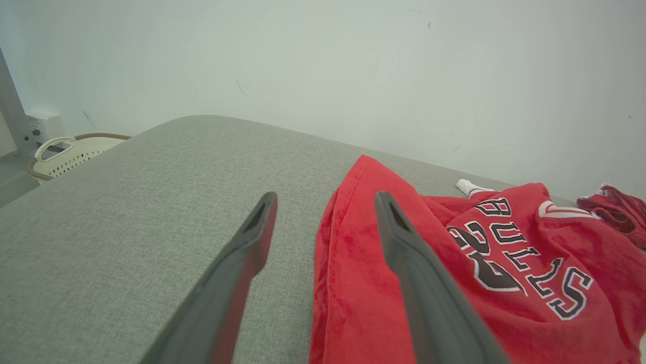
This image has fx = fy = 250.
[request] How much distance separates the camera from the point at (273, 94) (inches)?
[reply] About 23.2 in.
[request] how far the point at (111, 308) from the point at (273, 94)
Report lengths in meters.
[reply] About 0.519 m.
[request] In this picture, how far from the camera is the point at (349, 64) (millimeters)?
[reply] About 548 mm.
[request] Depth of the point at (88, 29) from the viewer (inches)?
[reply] About 21.8 in.
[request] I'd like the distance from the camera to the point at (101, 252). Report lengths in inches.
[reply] About 7.0 in.
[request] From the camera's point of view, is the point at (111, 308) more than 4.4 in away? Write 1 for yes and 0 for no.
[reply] 1
